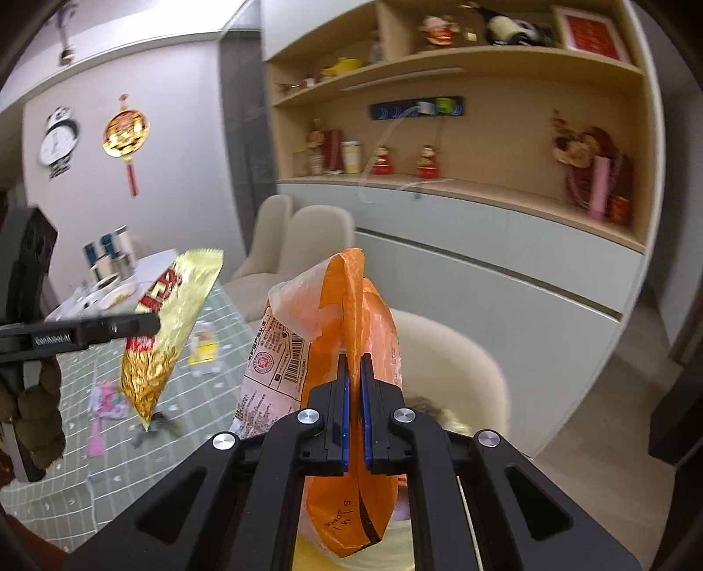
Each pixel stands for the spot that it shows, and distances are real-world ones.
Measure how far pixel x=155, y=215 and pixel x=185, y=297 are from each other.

Close to 2.122 metres.

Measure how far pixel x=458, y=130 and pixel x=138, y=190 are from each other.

Close to 2.136 metres.

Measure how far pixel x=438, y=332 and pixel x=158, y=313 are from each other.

Close to 0.312 metres.

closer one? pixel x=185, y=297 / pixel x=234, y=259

Going with pixel x=185, y=297.

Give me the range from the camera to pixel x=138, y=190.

The camera is 1.467 metres from pixel x=138, y=190.

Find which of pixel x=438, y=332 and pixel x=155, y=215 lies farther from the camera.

The farther one is pixel x=155, y=215.

